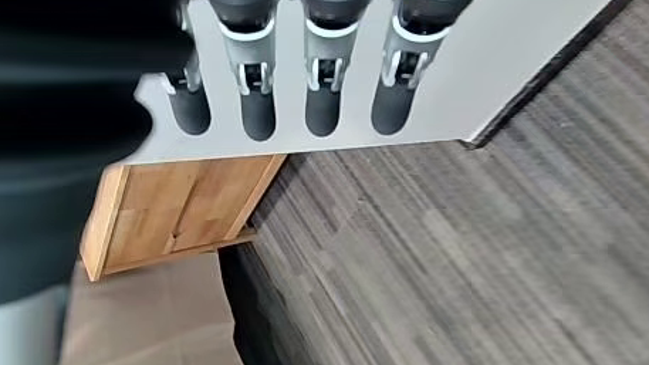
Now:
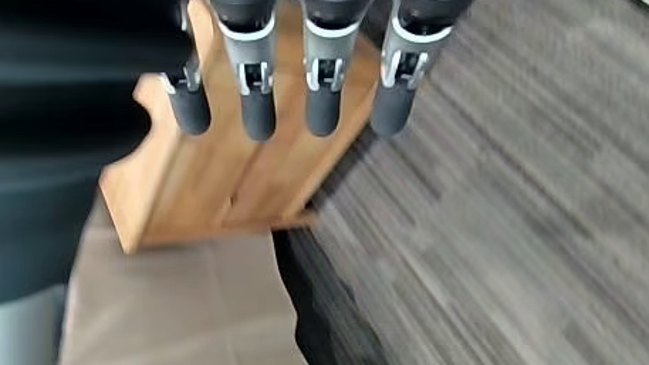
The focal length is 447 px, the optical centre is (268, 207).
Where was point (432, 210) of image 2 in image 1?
[332, 240]
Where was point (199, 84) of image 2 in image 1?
on the gripper
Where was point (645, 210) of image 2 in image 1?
[457, 257]
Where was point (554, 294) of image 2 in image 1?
[407, 312]
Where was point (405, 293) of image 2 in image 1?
[318, 303]
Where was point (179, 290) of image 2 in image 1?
[139, 309]
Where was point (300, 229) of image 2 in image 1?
[245, 243]
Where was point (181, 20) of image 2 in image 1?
on the gripper
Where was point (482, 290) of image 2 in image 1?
[365, 305]
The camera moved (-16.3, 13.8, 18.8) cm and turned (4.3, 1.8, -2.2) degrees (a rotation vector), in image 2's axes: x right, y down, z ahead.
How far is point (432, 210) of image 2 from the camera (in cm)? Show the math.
In image 1: (332, 240)
Lens distortion: small
Corrected for the turn = (332, 240) rotated by (-4.3, -1.8, 2.2) degrees = (316, 276)
Disparity in x = 316 − 432 = -116 px
Pixels from centre = 316 − 268 = 48 px
Depth = (focal length × move right − pixels from centre × move ahead) ÷ disparity = (447 × (-16.3) − 48 × 18.8) ÷ (-116) = (-7286.1 − 902.4) ÷ (-116) = -8188.5 ÷ (-116) = 70.6 cm
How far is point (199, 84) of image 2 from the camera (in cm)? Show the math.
In image 1: it moves with the camera, so can't triangulate
Depth by eye ≈ 15.0 cm
